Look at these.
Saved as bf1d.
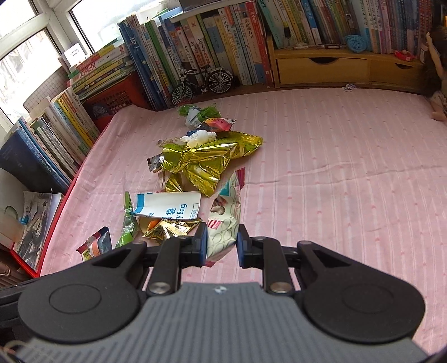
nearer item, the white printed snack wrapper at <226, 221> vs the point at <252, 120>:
white printed snack wrapper at <226, 221>
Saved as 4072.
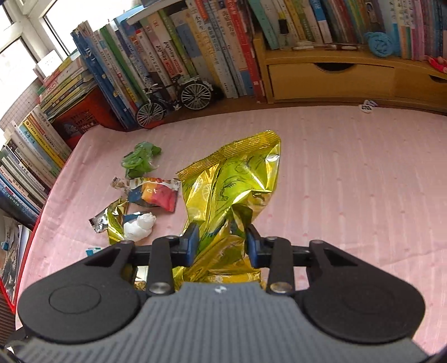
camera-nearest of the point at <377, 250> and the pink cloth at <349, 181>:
point at <377, 250>
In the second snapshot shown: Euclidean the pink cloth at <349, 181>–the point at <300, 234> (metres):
0.10
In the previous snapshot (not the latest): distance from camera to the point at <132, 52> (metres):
0.44
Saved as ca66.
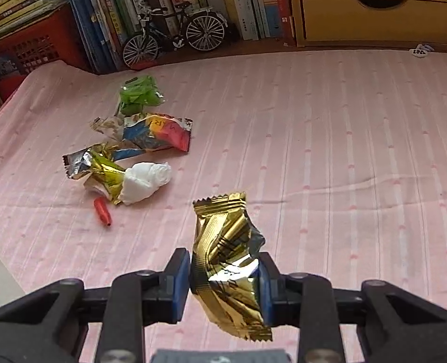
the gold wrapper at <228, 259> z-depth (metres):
0.13
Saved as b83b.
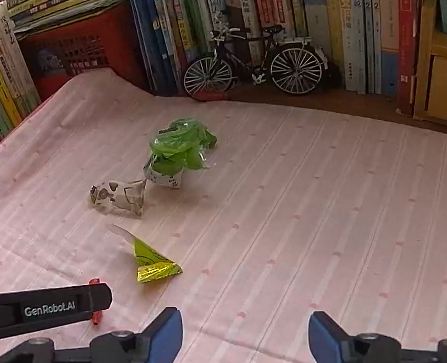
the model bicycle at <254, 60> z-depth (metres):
0.47
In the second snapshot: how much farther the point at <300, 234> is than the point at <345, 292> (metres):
0.17
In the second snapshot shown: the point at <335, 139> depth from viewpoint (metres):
0.28
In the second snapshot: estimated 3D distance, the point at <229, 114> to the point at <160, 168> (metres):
0.16
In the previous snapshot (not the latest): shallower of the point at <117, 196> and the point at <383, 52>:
point at <117, 196>
